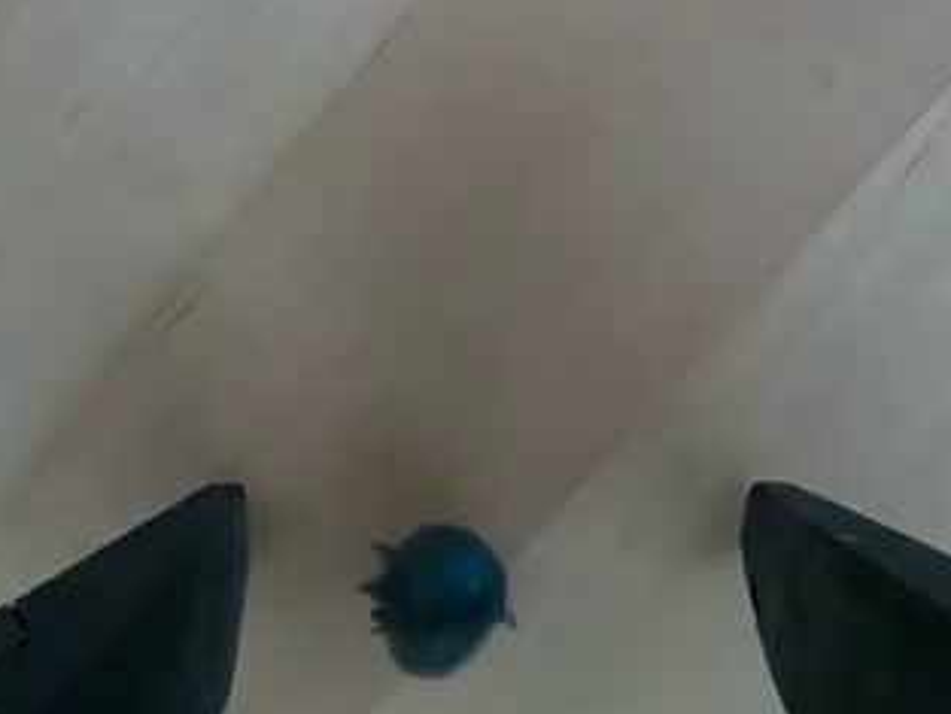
**Question:** The dark berry less wide than 3 cm? Answer yes or no.
**Answer:** yes

**Question:** Looking at this photo, what's the depth of the dark berry? Tell me briefly.
**Answer:** 10.9 cm, roughly.

